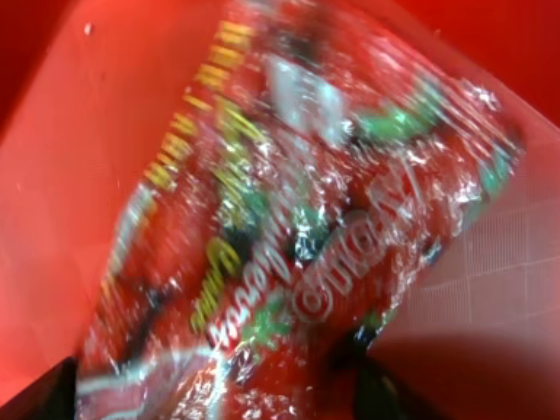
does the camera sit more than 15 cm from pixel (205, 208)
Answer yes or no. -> no
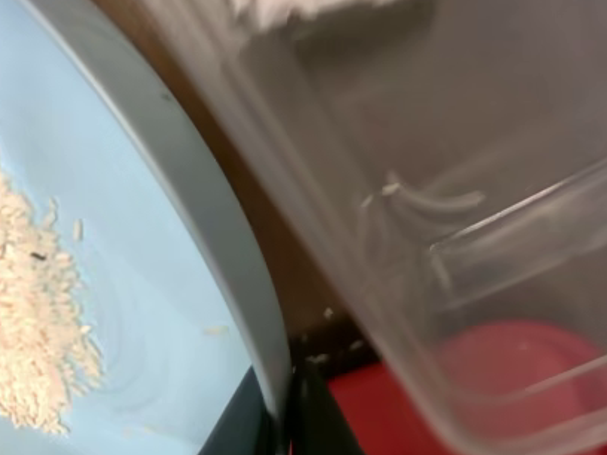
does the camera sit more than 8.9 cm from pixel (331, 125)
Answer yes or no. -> yes
